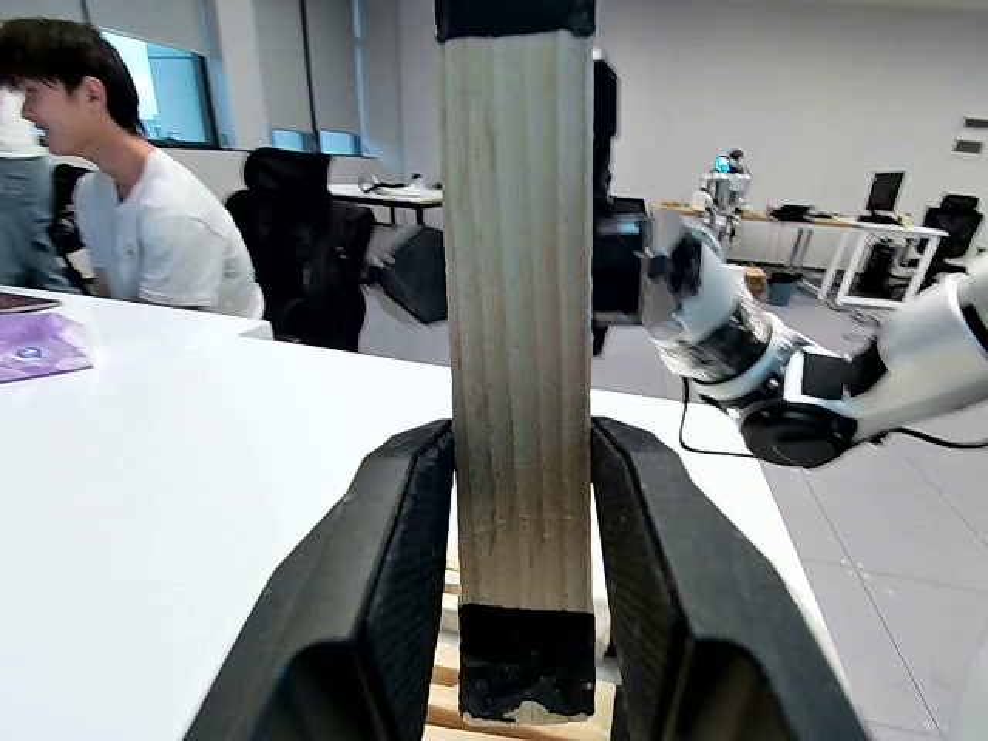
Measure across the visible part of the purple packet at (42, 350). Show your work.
Real size: about 7.5 cm
Opposite edges: (38, 314), (46, 373)
Apparent size = sqrt((46 - 38)^2 + (373 - 314)^2) = 60 px
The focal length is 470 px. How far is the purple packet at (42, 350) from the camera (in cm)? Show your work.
Depth = focal length * real size / apparent size = 470 * 7.5 / 60 = 58.8 cm
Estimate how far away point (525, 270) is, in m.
0.088
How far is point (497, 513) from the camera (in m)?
0.095
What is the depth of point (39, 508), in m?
0.383
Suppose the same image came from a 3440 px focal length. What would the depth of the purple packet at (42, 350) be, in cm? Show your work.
Depth = focal length * real size / apparent size = 3440 * 7.5 / 60 = 430.0 cm
